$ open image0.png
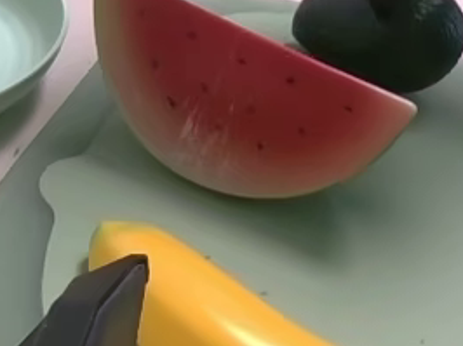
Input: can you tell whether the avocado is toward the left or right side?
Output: right
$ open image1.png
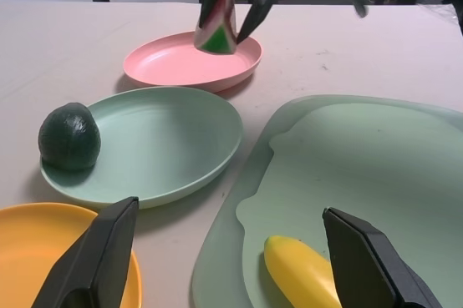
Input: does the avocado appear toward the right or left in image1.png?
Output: left
